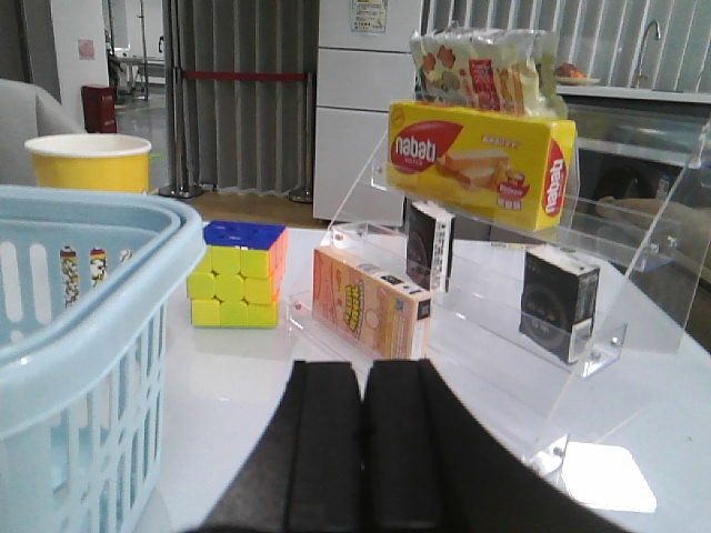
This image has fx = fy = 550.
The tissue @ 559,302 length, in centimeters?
Around 7.8 cm
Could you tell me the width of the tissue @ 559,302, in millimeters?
Around 53 mm
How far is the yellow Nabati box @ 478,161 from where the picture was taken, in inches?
Around 19.9 in
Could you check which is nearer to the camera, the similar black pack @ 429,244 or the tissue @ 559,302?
The tissue
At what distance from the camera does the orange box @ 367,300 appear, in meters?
Around 0.521 m
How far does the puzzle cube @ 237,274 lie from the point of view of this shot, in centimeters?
Around 56.4 cm
